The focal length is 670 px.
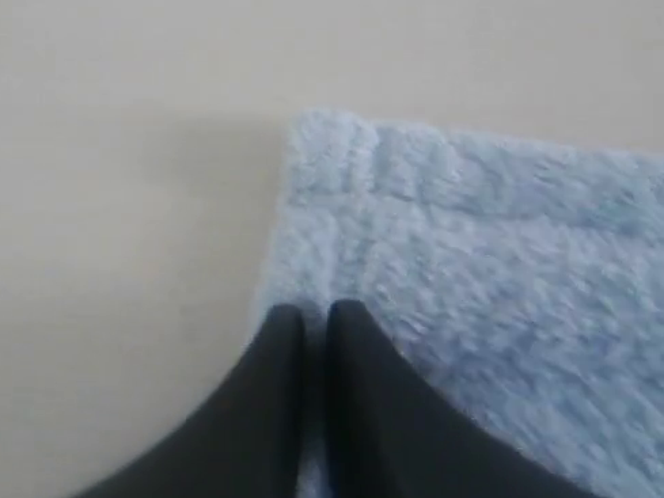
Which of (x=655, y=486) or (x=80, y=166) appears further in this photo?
(x=80, y=166)

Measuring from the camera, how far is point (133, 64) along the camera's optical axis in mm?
155

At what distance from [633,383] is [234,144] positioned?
92mm

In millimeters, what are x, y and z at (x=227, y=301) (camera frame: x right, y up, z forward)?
(-21, -11, 136)

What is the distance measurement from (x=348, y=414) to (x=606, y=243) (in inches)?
2.74

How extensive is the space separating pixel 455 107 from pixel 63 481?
0.354 feet

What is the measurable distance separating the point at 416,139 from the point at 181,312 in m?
0.060

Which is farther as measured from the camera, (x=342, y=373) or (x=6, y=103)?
(x=6, y=103)

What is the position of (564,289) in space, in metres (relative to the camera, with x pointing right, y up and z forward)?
(0.044, -0.008, 0.128)

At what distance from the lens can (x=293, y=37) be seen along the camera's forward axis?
0.499 ft

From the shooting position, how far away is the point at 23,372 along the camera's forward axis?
0.137m

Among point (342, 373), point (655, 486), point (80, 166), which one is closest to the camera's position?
point (342, 373)

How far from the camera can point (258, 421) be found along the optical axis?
7.8 cm

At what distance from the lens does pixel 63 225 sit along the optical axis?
14.5 centimetres

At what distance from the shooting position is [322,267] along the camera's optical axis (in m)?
0.134

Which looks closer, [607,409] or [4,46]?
[607,409]

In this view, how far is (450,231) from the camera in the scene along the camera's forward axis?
0.134 meters

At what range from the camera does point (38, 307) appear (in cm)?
14.1

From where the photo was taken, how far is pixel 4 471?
0.132 meters

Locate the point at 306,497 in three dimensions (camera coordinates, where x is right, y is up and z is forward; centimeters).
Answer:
(-0.5, -4.4, 12.2)

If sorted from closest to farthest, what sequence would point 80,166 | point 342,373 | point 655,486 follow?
point 342,373 < point 655,486 < point 80,166

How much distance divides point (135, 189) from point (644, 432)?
11.0cm

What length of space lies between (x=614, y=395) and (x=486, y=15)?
8.4 centimetres
